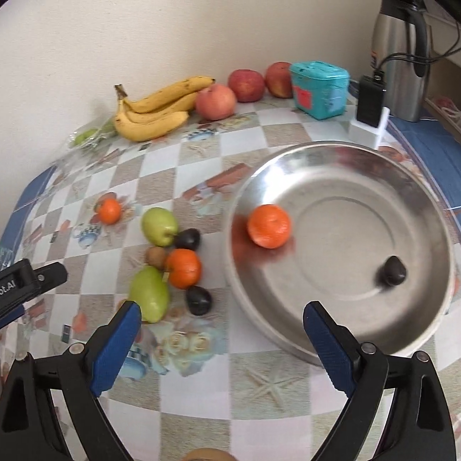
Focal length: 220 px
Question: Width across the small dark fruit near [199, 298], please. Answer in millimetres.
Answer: 22 mm

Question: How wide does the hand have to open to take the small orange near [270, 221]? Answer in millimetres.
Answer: 39 mm

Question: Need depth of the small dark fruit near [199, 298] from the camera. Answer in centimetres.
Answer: 17.7 cm

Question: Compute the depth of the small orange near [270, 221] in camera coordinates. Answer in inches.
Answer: 7.2 in

